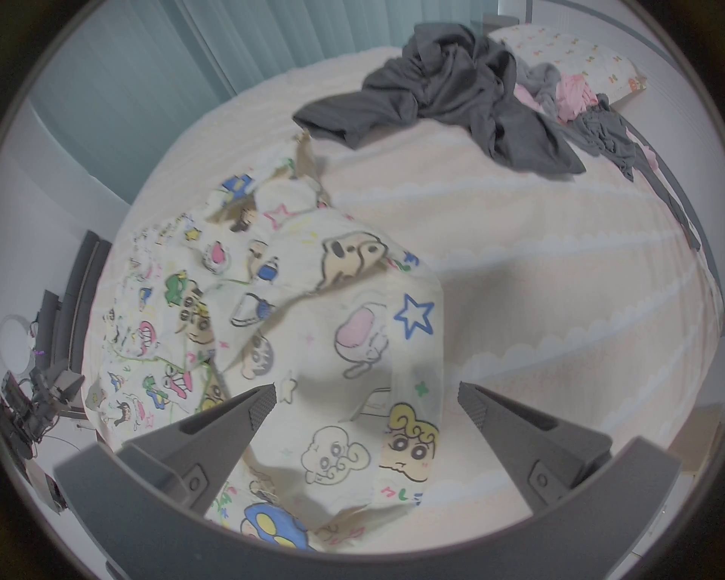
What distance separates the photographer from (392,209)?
16.1 cm

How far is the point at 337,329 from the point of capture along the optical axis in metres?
0.14

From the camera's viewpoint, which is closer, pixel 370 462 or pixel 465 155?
pixel 370 462

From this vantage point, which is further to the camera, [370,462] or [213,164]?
[213,164]

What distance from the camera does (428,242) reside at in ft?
0.47

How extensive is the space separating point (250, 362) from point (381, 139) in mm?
271

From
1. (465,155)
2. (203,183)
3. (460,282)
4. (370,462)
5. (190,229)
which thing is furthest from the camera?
(203,183)

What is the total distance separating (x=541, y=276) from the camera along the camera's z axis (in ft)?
0.39

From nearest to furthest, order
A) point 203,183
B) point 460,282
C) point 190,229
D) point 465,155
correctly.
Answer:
point 460,282 → point 465,155 → point 190,229 → point 203,183

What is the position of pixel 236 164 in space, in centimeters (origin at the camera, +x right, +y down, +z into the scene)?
(-21.2, -21.3, 25.8)

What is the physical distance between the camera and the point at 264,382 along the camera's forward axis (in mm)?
130

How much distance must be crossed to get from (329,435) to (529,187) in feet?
0.91

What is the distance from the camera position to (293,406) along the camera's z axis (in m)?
0.12

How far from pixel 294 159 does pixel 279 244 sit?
79 millimetres

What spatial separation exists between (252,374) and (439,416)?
137mm

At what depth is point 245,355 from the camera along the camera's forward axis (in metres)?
0.14

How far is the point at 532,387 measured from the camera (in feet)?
0.31

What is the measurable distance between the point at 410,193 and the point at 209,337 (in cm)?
21.2

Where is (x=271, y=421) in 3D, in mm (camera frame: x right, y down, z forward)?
(-67, 97, 119)

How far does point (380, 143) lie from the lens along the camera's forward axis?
19.5cm

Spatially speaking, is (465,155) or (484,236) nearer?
(484,236)

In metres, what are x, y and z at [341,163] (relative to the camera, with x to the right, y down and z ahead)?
(-0.023, -0.141, 0.193)

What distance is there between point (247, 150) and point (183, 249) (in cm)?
20.9
